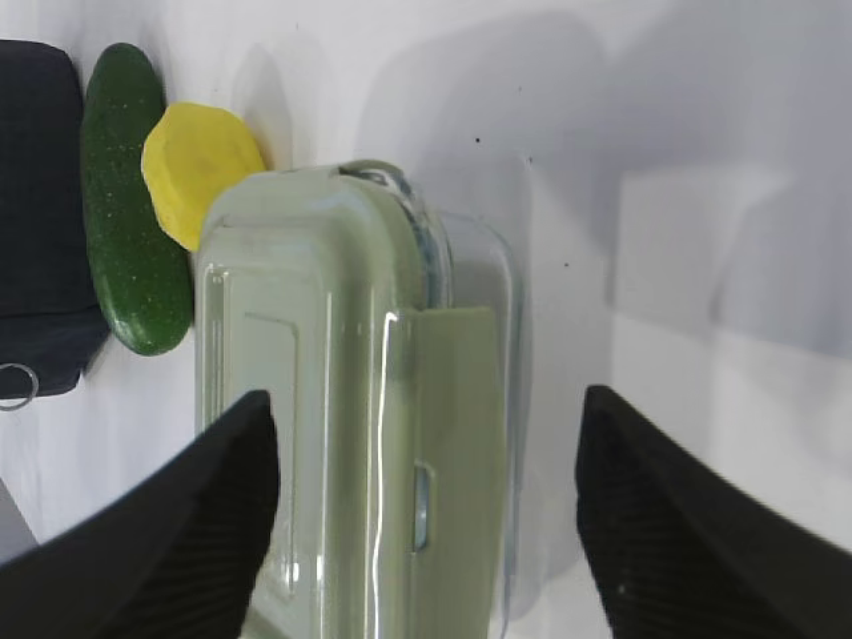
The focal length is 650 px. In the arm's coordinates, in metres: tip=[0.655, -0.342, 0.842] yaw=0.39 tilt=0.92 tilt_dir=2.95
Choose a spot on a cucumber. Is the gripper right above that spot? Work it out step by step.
Cucumber: at (140, 269)
Spot straight below the gripper: (607, 398)
Offset right in the picture ≈ -0.249 m
Offset up in the picture ≈ 0.045 m
Picture right, in the arm's axes = (cos(yaw), sin(yaw)) = (cos(0.39), sin(0.39)) = (0.925, 0.380)
Picture up, in the arm's axes = (-sin(yaw), cos(yaw)) = (-0.380, 0.925)
Move = offset right · picture right + offset up · picture up = -0.249 · (0.925, 0.380) + 0.045 · (-0.380, 0.925) = (-0.247, -0.053) m
New position = tip + move = (0.655, -0.342) + (-0.247, -0.053) = (0.408, -0.395) m
Distance to move = √((-0.247)² + (-0.053)²) = 0.253 m
Lined up (within 0.02 m)? 0.253 ≥ 0.02, so no
